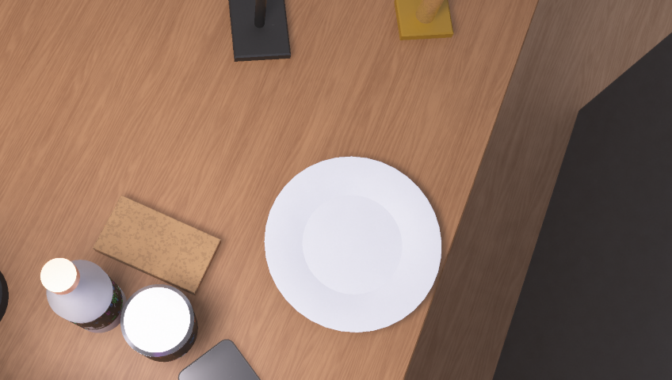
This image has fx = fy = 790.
### Is the gap between the camera and the box at [158, 245] smaller than 200 cm?
Yes.

### Depth to the can at [159, 323], please. Answer in centimetres. No need to be exact.
Approx. 80 cm.

### What's the camera's distance to the bottle at [83, 294] (centimetres)? No need to be exact.
Approx. 73 cm.

